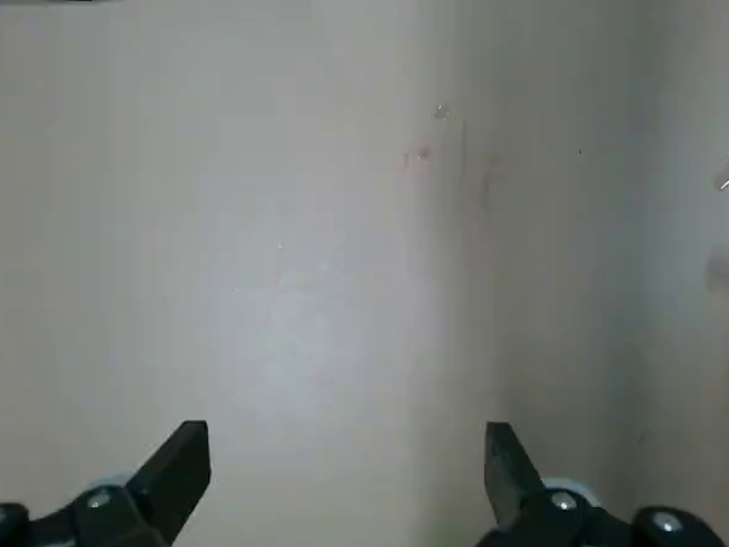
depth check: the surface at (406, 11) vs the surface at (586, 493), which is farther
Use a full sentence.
Looking at the surface at (406, 11) and the surface at (586, 493), the one further back is the surface at (586, 493).
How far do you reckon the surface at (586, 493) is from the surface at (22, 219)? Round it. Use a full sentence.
The distance of the surface at (586, 493) from the surface at (22, 219) is about 0.84 m.
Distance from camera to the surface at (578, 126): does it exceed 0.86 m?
No.
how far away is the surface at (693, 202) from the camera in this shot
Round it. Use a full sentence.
The depth at the surface at (693, 202) is 0.58 m.
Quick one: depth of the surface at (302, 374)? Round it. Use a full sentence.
The distance between the camera and the surface at (302, 374) comes out to 0.63 m.
